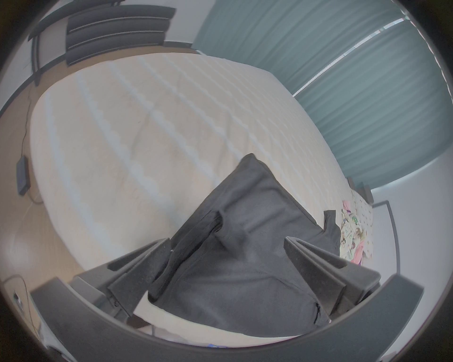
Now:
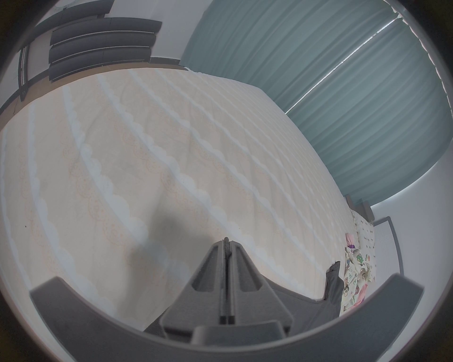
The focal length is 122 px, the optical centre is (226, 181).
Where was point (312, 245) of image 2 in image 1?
[309, 183]
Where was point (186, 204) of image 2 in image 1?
[238, 128]
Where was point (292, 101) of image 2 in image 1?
[299, 86]
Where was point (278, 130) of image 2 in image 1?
[285, 107]
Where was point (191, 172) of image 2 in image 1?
[238, 116]
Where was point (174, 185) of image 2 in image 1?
[232, 119]
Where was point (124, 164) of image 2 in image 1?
[206, 105]
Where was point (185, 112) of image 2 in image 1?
[226, 87]
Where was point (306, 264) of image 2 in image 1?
[306, 191]
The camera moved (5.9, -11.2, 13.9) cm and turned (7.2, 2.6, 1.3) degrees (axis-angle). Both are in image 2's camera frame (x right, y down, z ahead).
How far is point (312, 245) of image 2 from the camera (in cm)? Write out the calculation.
Same point in image 1: (309, 183)
Lens distortion: too large to triangulate
Depth by eye ≈ 24.3 cm
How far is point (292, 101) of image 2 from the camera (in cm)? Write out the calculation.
Same point in image 1: (299, 86)
Lens distortion: too large to triangulate
Depth by eye ≈ 108.1 cm
